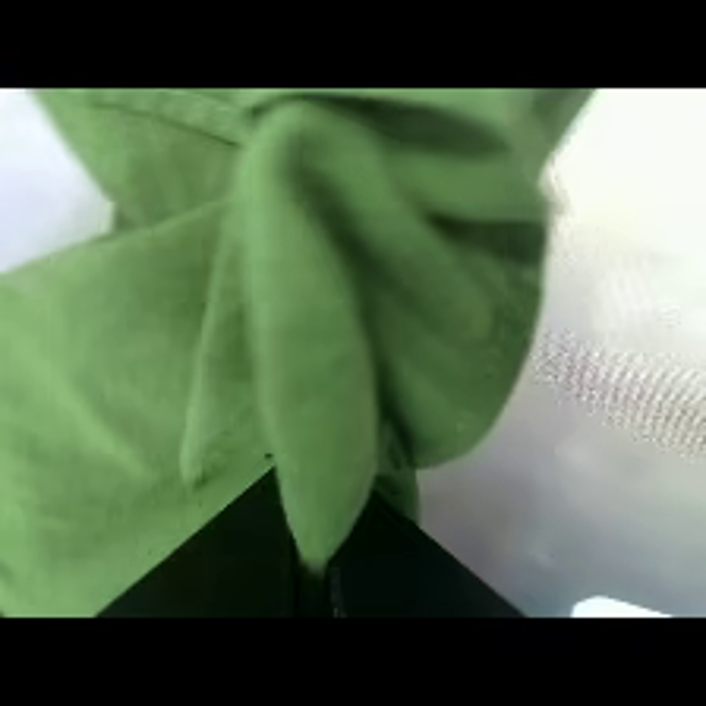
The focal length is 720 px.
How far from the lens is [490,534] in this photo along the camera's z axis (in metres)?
0.172

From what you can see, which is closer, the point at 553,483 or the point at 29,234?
the point at 553,483

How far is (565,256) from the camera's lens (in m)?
0.149

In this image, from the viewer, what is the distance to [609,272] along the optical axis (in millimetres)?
145

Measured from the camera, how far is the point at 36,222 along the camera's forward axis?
0.225 metres

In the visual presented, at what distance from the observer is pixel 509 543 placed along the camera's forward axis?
0.560 feet

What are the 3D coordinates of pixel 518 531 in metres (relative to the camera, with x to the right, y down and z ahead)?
(0.050, 0.033, 0.169)

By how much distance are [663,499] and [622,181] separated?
0.066 metres

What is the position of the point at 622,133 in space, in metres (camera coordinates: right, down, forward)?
(0.060, -0.049, 0.138)

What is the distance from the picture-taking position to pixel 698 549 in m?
0.151

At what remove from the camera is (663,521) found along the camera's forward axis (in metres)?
0.152

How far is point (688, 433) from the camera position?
0.146 meters

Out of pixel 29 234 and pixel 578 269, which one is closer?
pixel 578 269

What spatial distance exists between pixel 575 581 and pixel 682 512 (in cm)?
2.9

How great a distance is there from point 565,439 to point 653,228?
0.047 m

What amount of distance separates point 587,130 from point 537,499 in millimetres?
79

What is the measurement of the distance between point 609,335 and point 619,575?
0.176ft

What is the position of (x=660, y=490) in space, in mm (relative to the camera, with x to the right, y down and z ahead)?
(74, 21, 151)

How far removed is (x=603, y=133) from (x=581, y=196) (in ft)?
0.039

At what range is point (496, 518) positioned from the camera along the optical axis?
0.170m
